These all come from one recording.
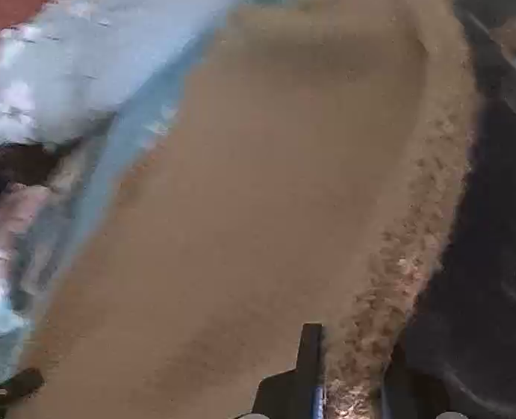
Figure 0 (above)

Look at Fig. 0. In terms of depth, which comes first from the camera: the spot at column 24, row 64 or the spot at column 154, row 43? the spot at column 154, row 43
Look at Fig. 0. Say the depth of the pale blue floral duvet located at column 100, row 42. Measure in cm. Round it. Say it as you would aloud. one hundred four centimetres
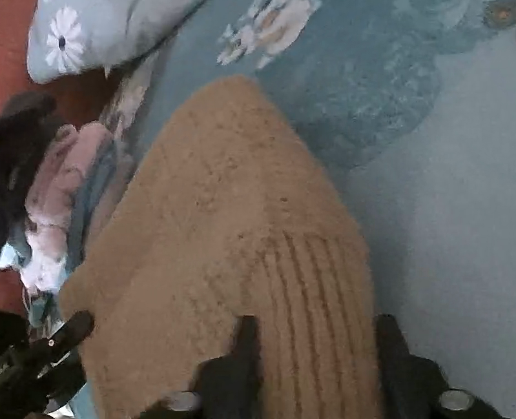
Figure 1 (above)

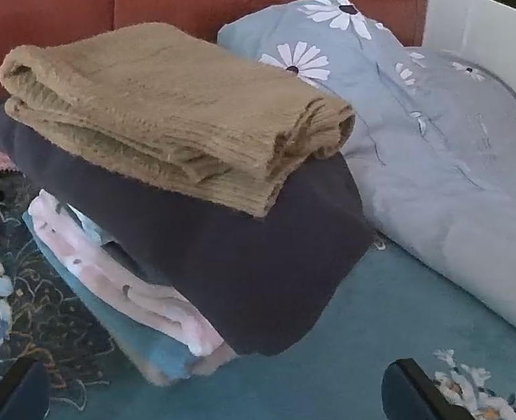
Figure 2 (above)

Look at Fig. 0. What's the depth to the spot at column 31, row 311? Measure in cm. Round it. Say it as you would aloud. sixty-seven centimetres
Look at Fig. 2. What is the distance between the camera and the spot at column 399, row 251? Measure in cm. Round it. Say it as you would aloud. sixty-four centimetres
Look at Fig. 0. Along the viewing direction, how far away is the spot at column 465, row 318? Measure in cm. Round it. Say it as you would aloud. seventeen centimetres
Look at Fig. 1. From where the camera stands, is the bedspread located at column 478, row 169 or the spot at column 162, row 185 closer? the bedspread located at column 478, row 169
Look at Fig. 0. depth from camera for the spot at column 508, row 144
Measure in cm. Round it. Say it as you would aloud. twenty centimetres
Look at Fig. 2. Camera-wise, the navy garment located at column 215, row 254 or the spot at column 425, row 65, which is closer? the navy garment located at column 215, row 254
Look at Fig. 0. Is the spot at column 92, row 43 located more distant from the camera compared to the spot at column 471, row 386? yes
